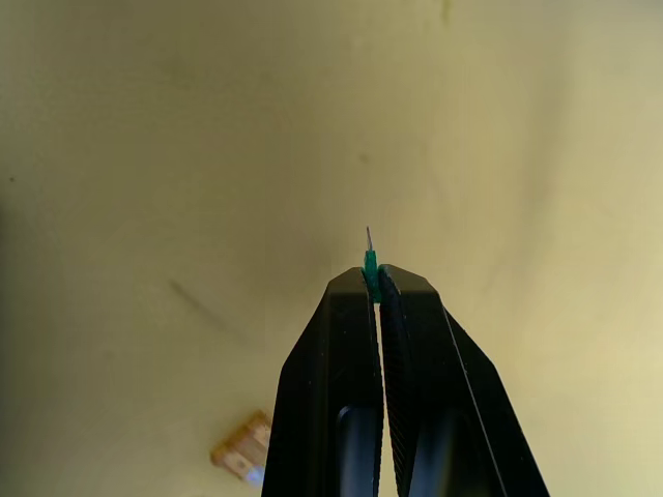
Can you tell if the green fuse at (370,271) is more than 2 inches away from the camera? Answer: Yes.
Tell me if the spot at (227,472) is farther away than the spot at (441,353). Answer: Yes.
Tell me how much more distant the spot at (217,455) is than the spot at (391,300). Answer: 1.0 inches.
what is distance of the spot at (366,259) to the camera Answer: 3.5 inches.
